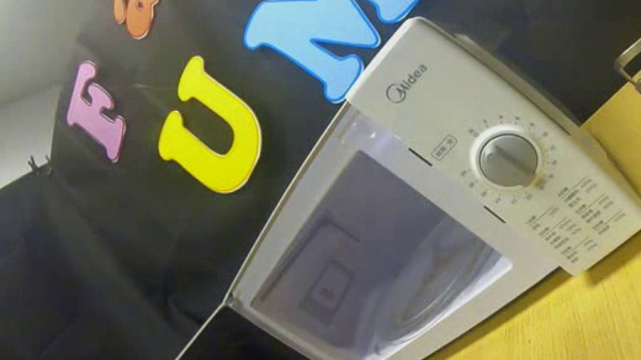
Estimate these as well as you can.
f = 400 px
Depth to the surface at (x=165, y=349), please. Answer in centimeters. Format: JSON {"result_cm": 104.1}
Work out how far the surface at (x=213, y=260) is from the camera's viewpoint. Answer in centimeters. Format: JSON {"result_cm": 106.3}
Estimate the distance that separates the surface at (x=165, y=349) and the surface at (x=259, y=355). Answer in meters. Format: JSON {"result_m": 0.783}
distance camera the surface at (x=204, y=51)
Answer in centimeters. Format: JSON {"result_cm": 87.6}
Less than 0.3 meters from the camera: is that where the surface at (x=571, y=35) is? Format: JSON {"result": false}
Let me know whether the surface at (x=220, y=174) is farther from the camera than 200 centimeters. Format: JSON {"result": false}
